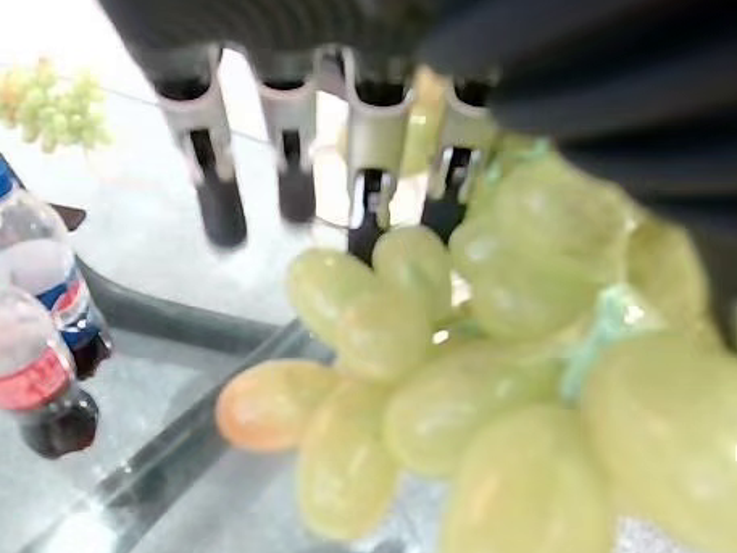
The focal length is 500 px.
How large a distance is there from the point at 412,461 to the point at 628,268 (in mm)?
61

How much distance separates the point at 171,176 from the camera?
683 mm

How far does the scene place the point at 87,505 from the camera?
0.379m

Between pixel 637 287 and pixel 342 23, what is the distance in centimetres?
7.8

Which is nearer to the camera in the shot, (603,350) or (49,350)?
(603,350)

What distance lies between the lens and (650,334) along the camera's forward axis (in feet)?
0.240

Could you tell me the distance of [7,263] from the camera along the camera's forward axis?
1.128ft

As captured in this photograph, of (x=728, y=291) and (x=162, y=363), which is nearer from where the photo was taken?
(x=728, y=291)

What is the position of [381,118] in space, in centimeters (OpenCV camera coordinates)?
(0.4, -4.9, 16.3)

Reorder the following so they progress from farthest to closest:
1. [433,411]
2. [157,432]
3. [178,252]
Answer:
[178,252]
[157,432]
[433,411]

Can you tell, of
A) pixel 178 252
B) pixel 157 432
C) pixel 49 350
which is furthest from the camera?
pixel 178 252

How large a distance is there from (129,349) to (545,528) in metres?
0.510

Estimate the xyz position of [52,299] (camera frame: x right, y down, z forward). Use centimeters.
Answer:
(-24.3, 1.7, 37.3)

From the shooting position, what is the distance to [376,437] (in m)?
0.107

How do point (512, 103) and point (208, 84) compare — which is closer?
point (512, 103)

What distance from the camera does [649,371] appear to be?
0.063m

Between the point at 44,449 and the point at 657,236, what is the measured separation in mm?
440

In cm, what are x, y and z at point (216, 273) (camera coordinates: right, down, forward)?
(-17.9, -0.3, 58.3)

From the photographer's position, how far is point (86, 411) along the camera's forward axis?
38.4 cm

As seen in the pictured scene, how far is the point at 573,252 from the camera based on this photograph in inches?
4.38

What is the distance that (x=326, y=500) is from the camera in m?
0.101

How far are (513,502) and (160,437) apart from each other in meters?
0.423

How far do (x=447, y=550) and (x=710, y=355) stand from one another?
0.135ft
